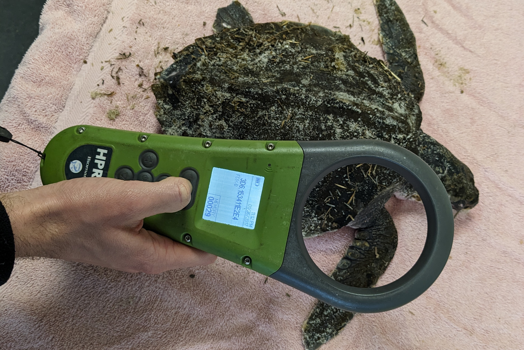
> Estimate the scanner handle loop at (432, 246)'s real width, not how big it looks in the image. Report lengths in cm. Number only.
12.0
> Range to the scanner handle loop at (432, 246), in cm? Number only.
27.0
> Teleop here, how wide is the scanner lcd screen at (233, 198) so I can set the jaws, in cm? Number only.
3.9
